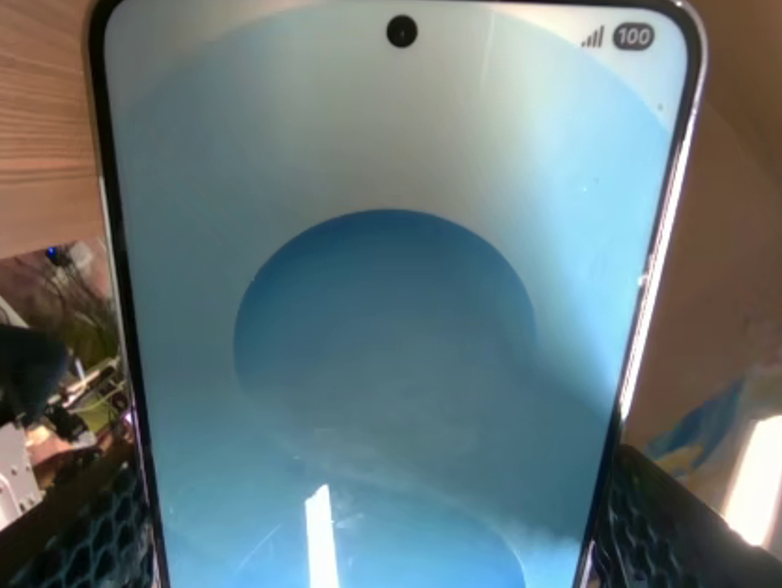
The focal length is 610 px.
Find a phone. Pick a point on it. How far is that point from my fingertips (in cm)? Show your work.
Where the fingertips would meet: pixel (369, 474), depth ≈ 9.5 cm
Phone: pixel (393, 145), depth ≈ 7.1 cm
Ahead = object depth - fingertip depth = 7.1 - 9.5 = -2.4 cm
Right of the fingertips ≈ 0.3 cm
Down from the fingertips ≈ -4.7 cm
Straight-line distance = sqrt(ahead^2 + right^2 + down^2) = sqrt((-2.4)^2 + 0.3^2 + (-4.7)^2) = 5.3 cm
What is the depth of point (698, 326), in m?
0.903
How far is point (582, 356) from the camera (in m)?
0.083
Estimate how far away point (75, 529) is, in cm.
7.2
